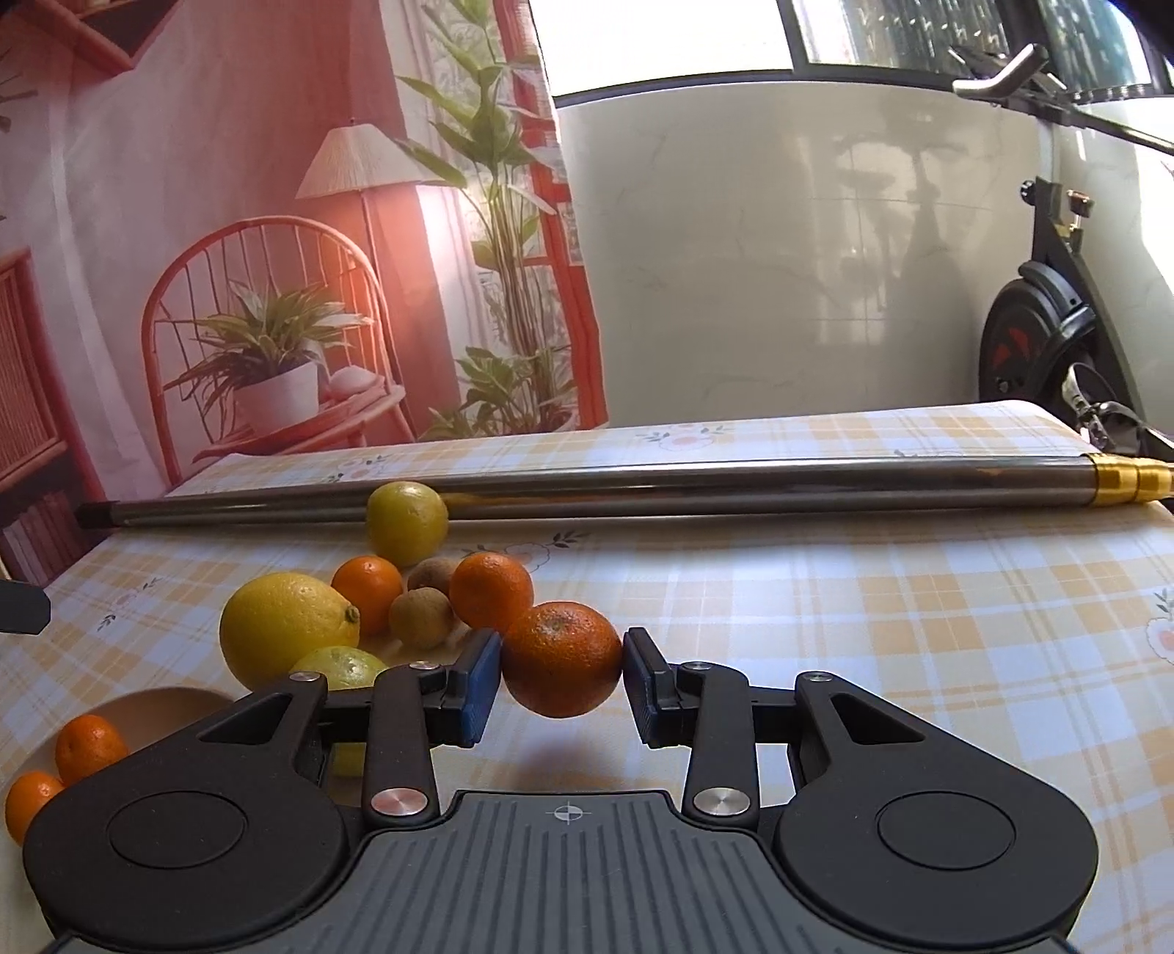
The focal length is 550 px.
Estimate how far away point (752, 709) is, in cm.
8.5
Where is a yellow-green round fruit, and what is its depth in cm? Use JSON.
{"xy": [406, 523], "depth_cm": 27.6}
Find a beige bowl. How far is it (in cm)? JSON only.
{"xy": [166, 709], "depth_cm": 17.9}
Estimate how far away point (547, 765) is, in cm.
16.7
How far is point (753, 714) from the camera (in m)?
0.08
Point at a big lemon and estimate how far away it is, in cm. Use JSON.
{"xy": [283, 635], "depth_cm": 18.5}
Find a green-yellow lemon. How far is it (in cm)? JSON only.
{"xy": [342, 668], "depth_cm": 16.6}
